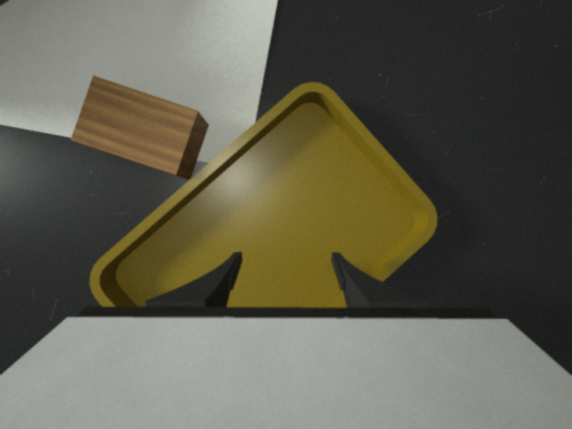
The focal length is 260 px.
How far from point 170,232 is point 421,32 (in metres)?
0.207

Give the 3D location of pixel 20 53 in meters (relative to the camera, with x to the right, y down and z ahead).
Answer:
(-0.166, -0.101, 0.163)

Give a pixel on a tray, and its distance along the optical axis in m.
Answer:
[278, 214], 0.163 m

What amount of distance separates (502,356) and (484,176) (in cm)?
14.6

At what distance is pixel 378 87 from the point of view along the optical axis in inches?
6.64

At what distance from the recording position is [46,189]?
0.164m

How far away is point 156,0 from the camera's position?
0.541 ft

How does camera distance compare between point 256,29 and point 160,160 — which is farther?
point 256,29

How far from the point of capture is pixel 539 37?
171mm

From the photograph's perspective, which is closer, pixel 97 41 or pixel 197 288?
pixel 197 288

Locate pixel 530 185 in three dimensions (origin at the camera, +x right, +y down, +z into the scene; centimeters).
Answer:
(16.0, -1.9, 17.0)

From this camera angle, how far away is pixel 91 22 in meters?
0.164

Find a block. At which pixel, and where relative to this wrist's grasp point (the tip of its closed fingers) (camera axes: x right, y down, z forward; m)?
[140, 128], offset (-0.080, -0.068, 0.009)

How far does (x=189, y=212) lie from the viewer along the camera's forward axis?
162 mm

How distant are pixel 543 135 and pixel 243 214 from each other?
0.203 metres

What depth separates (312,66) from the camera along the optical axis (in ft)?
0.551

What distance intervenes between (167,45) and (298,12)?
0.087m

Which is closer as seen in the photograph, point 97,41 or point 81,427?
point 81,427

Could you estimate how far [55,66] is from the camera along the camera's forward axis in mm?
163
